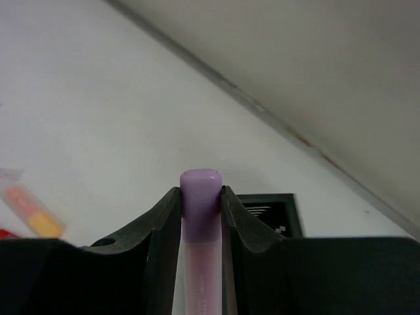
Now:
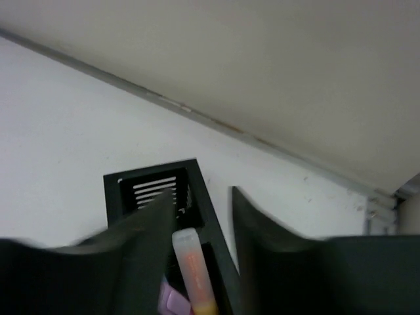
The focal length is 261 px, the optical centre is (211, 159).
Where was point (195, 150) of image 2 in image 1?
[264, 158]
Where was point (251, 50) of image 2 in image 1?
[358, 76]
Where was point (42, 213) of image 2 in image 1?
[118, 196]
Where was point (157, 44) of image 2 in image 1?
[251, 38]
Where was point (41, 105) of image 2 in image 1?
[117, 75]
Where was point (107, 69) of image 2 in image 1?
[184, 44]
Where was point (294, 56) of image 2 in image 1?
[407, 96]
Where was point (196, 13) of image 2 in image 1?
[313, 21]
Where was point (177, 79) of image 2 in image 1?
[260, 76]
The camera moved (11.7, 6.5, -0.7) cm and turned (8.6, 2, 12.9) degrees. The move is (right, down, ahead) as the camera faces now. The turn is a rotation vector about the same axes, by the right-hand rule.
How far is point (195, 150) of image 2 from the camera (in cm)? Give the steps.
In image 1: (264, 158)
Lens distortion: small
Corrected for the turn = (264, 158) rotated by (-8.6, -2, -12.9) degrees = (258, 186)
Shift in x = 258 - 195 = 63 px
Pixels from centre = 258 - 211 = 47 px
Depth = (focal length * move right - pixels from centre * move ahead) / shift = (261 * 11.7 - 47 * (-0.7)) / 63 = (3053.7 - (-32.9)) / 63 = 3086.6 / 63 = 49.0 cm
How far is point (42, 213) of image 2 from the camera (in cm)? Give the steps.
In image 1: (118, 196)
Lens distortion: small
Corrected for the turn = (118, 196) rotated by (-8.6, -2, -12.9) degrees = (119, 260)
Shift in x = 119 - 42 = 77 px
Pixels from centre = 119 - 211 = -92 px
Depth = (focal length * move right - pixels from centre * move ahead) / shift = (261 * 11.7 - (-92) * (-0.7)) / 77 = (3053.7 - 64.4) / 77 = 2989.3 / 77 = 38.8 cm
